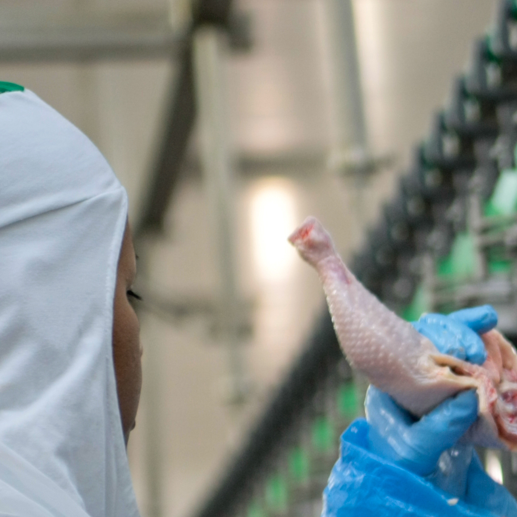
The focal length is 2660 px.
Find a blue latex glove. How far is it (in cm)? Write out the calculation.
Location: (443, 420)
Endpoints: (414, 474), (466, 308)
Span in pixels = √((466 − 414)² + (474 − 308)²) = 174 px
True span ≈ 12.9 cm
Depth = focal length × true span / span in pixels = 2660 × 12.9 / 174 = 197.2 cm
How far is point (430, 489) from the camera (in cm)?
198.3
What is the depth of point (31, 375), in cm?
179.2
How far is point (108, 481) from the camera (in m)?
1.874
